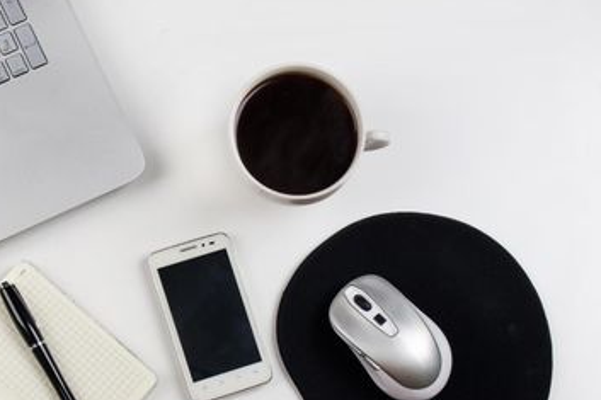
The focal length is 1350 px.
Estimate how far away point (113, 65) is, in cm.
107.9
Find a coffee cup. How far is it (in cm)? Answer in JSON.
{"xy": [300, 133], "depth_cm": 100.5}
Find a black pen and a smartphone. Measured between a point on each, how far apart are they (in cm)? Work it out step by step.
Black pen: pixel (43, 356), depth ≈ 103.7 cm
Smartphone: pixel (208, 317), depth ≈ 105.9 cm
Gap across the image ≈ 13.1 cm
Depth gap = 105.9 - 103.7 = 2.2 cm
Distance = sqrt(gap across the image^2 + depth gap^2) = sqrt(13.1^2 + 2.2^2) = 13.3 cm
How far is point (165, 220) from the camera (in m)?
1.07
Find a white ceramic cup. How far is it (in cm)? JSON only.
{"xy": [349, 101], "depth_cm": 99.0}
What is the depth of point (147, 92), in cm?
107.8
